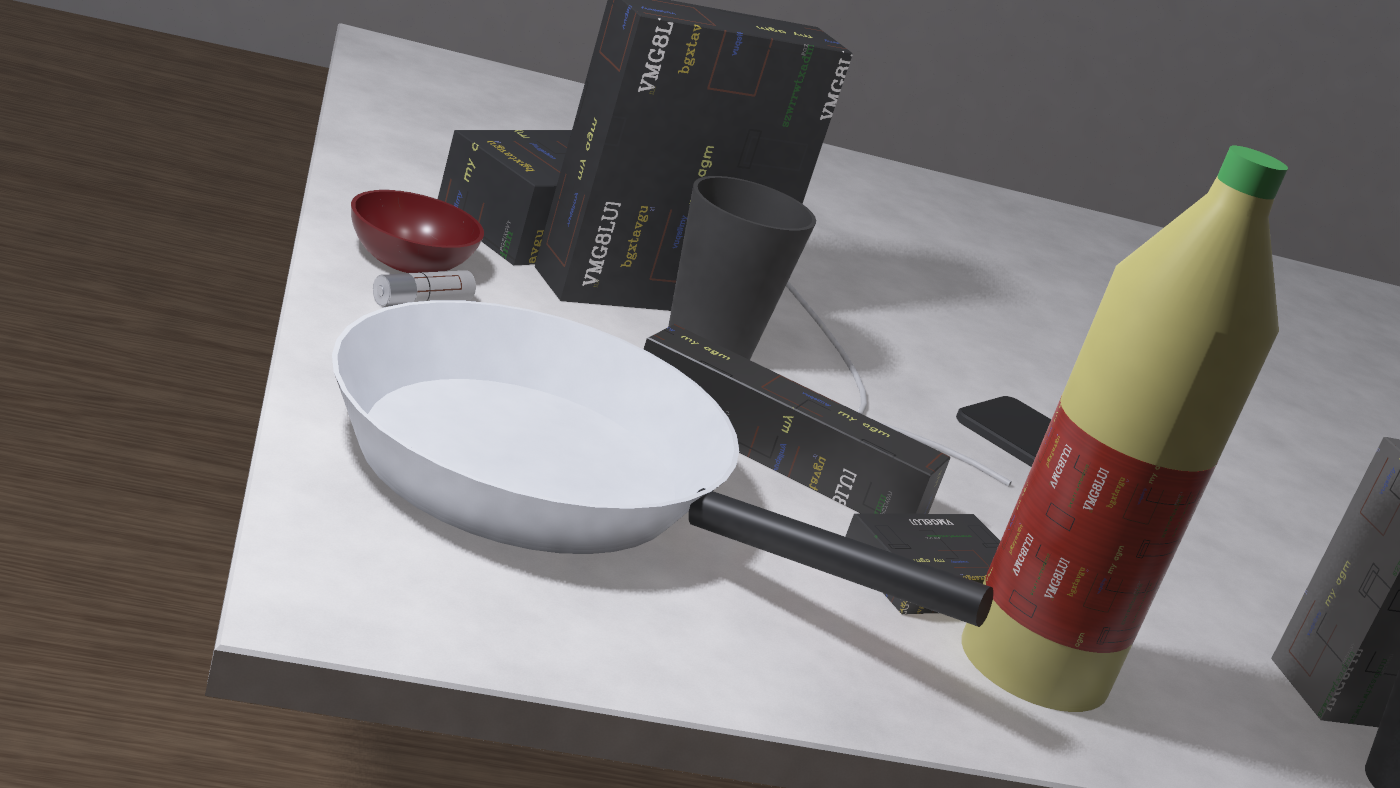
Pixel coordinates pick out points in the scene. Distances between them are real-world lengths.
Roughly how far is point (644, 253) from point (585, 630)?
438mm

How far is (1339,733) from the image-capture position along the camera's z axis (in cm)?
105.8

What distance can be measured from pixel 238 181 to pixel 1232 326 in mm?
2322

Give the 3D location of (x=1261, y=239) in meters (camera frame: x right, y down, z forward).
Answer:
(0.279, -0.077, 0.901)

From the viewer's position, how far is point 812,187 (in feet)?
5.616

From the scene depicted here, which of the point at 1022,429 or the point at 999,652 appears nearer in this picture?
the point at 999,652

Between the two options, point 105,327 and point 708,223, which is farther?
point 105,327

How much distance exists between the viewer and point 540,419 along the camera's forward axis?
3.643 feet

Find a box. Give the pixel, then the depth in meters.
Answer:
[808, 431], 1.132 meters

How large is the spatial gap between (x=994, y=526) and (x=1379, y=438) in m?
0.539

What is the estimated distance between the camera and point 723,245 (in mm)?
1225

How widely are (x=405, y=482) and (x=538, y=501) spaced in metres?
0.082

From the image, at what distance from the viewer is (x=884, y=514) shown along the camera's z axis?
3.557 feet

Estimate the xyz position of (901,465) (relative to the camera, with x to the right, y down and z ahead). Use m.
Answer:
(0.123, 0.044, 1.110)

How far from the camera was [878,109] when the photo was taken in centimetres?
390.8

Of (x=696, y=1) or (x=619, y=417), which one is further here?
(x=696, y=1)

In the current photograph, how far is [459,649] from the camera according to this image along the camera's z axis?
0.877 m

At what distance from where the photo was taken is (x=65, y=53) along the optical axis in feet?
10.679
